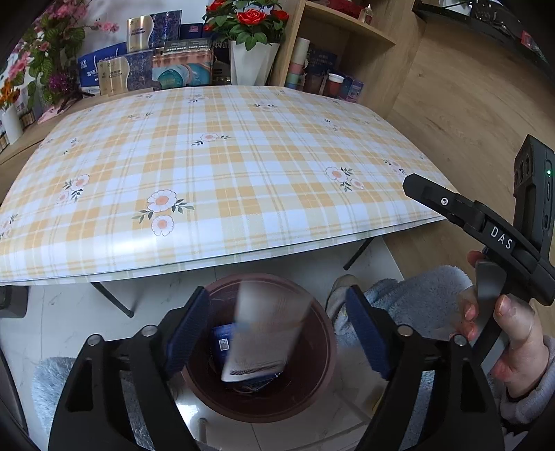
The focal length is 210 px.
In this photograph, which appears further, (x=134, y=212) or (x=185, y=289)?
(x=185, y=289)

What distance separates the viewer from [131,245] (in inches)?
7.72

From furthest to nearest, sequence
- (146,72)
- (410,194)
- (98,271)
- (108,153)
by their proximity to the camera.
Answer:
(146,72) > (108,153) > (98,271) > (410,194)

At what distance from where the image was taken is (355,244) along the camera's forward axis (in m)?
0.908

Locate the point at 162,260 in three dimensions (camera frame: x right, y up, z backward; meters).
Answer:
(-0.124, -0.033, -0.207)

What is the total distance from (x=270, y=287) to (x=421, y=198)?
0.308m

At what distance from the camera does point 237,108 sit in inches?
17.33

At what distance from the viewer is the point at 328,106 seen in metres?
0.592

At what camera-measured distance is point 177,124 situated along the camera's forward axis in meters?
0.355

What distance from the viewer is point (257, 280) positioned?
0.372 m

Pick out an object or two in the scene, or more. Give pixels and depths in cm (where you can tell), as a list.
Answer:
- blue box [222, 343]: 43.1 cm
- table [222, 166]: 29.4 cm
- brown bin [322, 375]: 28.7 cm
- white card [264, 333]

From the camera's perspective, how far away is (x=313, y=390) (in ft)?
0.885

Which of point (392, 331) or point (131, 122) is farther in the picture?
point (131, 122)

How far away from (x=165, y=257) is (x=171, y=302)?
0.503m

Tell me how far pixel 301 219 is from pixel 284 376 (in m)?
0.393

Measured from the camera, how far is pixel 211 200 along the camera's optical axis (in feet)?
0.820

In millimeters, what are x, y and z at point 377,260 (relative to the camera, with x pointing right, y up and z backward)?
(459, -133, -883)

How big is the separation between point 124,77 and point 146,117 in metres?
0.464
